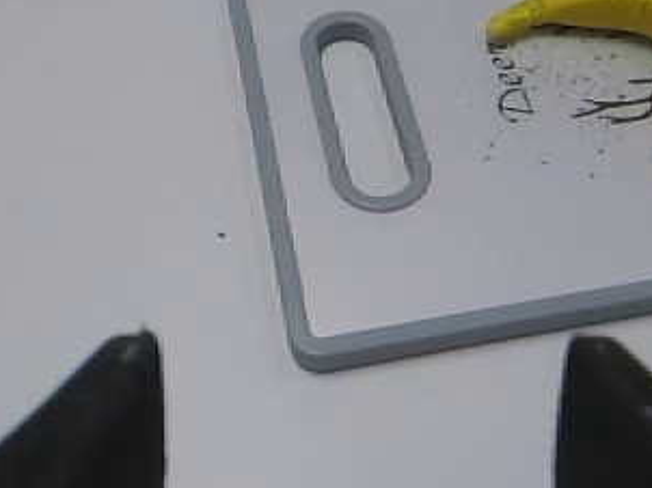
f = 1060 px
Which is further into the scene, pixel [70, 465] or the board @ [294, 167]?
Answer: board @ [294, 167]
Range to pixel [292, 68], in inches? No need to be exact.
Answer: 18
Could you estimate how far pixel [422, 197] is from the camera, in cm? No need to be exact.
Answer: 41
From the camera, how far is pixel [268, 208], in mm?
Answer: 416
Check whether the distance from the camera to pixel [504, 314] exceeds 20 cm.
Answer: Yes
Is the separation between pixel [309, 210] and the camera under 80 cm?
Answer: Yes
